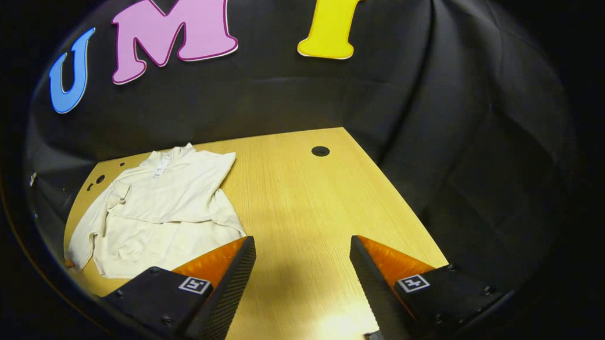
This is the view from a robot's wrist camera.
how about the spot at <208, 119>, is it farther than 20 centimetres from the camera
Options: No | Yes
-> Yes
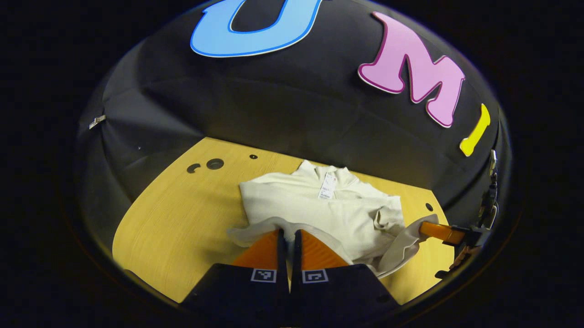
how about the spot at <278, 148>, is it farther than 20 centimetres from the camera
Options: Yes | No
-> Yes
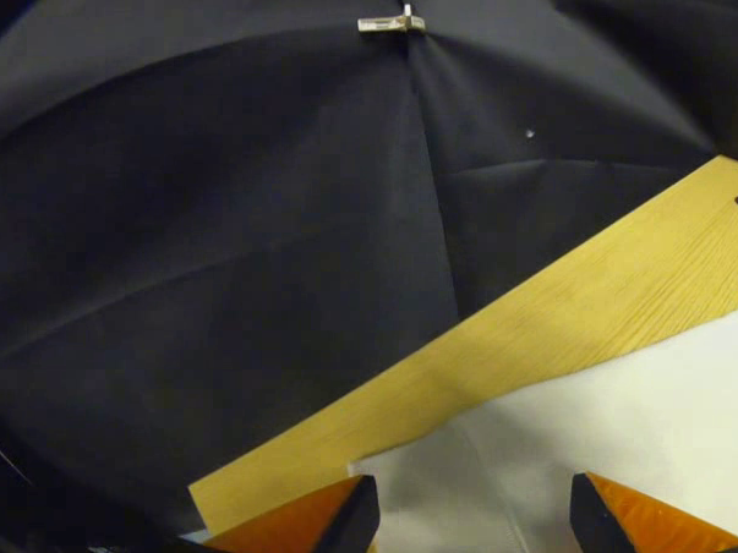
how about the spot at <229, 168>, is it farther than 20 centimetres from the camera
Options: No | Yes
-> Yes
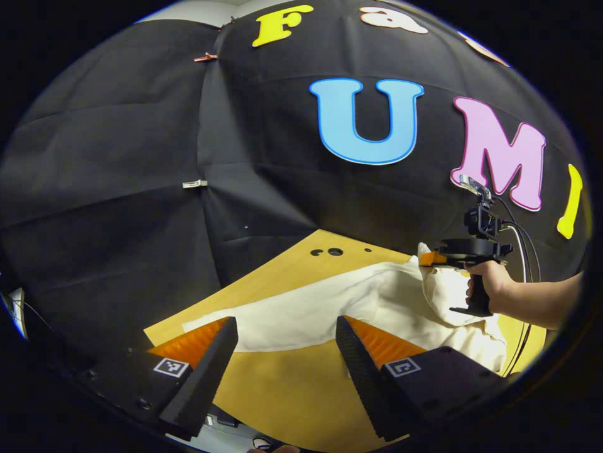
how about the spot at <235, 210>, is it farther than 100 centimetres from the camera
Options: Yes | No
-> No
